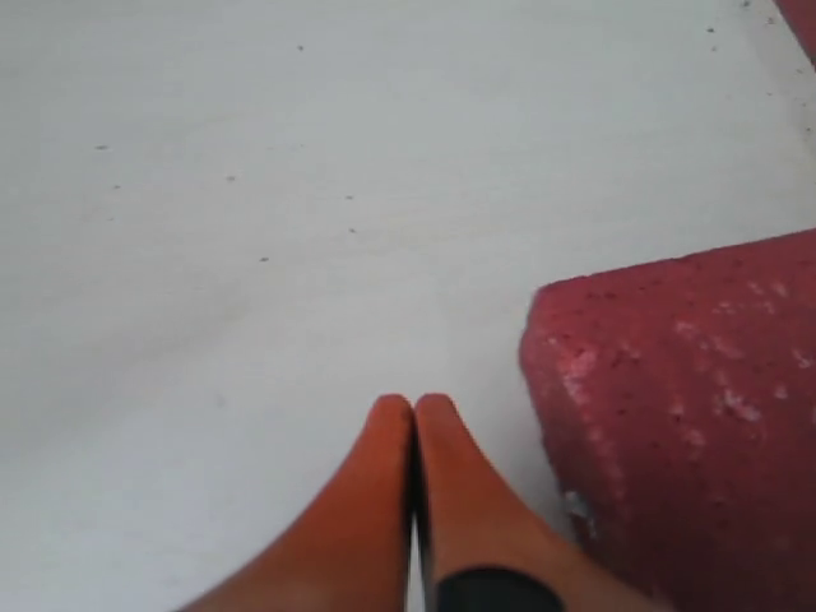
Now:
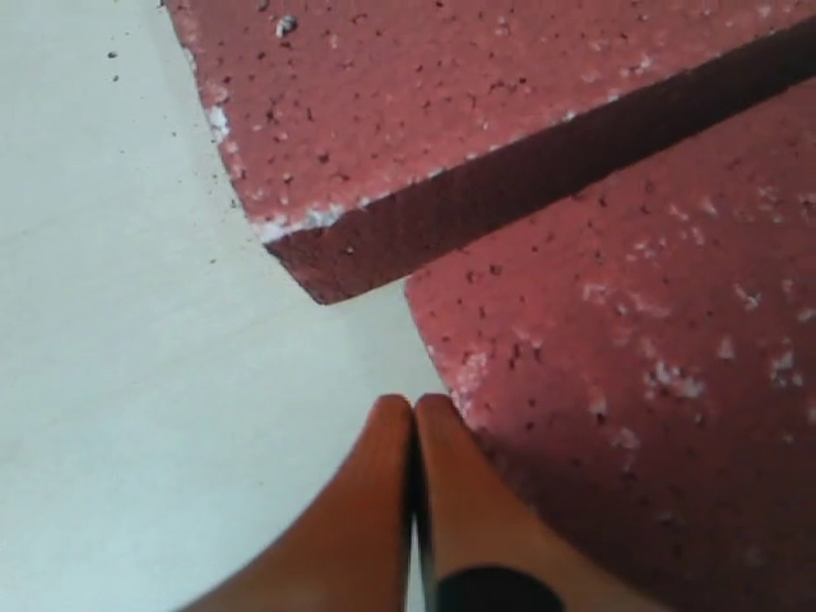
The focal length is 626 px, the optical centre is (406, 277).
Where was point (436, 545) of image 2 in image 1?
on the gripper
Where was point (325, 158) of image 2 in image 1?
out of view
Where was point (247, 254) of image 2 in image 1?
out of view
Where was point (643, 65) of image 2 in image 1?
out of view
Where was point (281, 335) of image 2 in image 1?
out of view
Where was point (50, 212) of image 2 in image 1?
[673, 123]
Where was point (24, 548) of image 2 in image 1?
hidden
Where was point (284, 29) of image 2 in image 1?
out of view
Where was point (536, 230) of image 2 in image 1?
moved
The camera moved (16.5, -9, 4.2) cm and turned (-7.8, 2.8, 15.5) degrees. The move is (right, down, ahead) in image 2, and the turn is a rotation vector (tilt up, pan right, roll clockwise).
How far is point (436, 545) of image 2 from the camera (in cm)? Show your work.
Same point in image 1: it moves with the camera, so can't triangulate
Depth ≈ 7.0 cm
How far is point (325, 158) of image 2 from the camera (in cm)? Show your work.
Same point in image 1: out of view, so can't triangulate
Depth ≈ 12.1 cm
